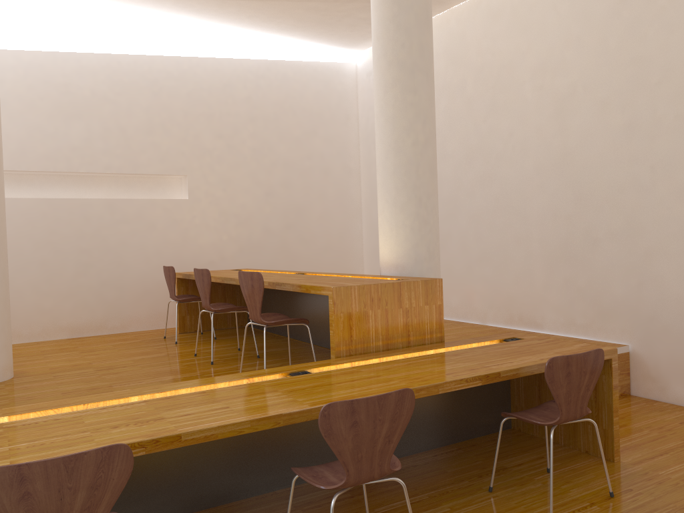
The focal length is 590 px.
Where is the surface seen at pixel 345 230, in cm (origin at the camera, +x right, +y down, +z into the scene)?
(5, -32, 746)

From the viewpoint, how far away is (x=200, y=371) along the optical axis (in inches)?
159

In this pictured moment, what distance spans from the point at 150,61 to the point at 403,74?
11.2 feet

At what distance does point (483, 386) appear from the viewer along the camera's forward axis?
3643 millimetres

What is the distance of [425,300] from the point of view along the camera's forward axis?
11.4 ft

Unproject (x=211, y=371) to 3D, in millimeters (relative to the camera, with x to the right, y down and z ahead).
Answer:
(-889, 784, 4032)

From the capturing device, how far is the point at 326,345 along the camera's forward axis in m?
4.77

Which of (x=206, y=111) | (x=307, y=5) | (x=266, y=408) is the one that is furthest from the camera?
(x=206, y=111)

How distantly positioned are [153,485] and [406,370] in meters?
1.25

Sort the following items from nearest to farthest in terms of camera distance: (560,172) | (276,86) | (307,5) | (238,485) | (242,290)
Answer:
(238,485), (242,290), (560,172), (307,5), (276,86)

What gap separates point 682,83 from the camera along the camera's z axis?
4.03 meters

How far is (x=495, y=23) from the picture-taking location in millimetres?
5472

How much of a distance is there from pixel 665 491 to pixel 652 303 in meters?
1.85

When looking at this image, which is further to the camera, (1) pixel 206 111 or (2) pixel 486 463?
(1) pixel 206 111

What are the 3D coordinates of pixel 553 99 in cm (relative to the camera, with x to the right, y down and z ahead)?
(177, -131, 495)

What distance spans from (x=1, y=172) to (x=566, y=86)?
4.30 metres

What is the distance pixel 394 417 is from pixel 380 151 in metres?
2.41

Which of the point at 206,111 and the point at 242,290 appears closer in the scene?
the point at 242,290

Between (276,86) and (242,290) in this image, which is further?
(276,86)

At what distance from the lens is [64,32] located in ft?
19.5

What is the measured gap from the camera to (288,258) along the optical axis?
7.05 metres

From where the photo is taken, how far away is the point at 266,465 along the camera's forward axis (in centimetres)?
291

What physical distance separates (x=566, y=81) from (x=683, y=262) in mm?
1725
